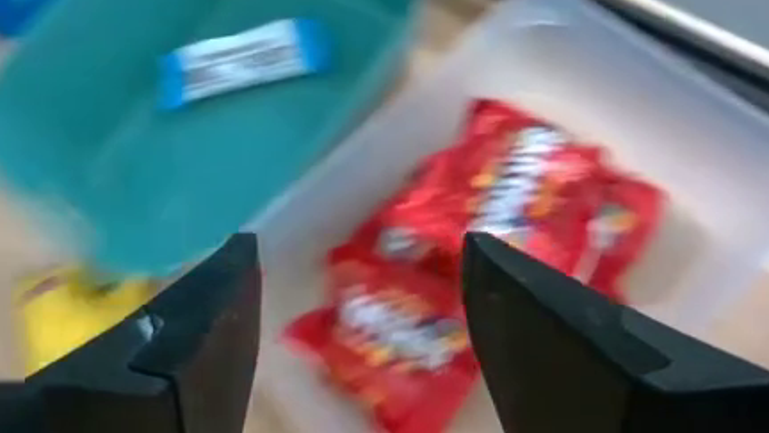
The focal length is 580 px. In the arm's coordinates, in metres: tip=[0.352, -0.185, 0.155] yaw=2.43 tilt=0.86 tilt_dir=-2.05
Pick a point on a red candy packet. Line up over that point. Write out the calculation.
Red candy packet: at (385, 341)
Where the gripper would land: (436, 368)
Error right in the picture ≈ -0.020 m
Error up in the picture ≈ 0.011 m
Picture right, in the arm's axes = (cos(yaw), sin(yaw)) = (cos(2.43), sin(2.43)) = (-0.757, 0.653)
Picture up, in the arm's axes = (-sin(yaw), cos(yaw)) = (-0.653, -0.757)
Move = error right × picture right + error up × picture up = -0.020 × (-0.757, 0.653) + 0.011 × (-0.653, -0.757) = (0.008, -0.021) m
Goal = tip + move = (0.352, -0.185) + (0.008, -0.021) = (0.360, -0.206) m
Distance to move = √(0.008² + (-0.021)²) = 0.022 m
Lined up before moving (within 0.02 m)? 0.022 ≥ 0.02, so no
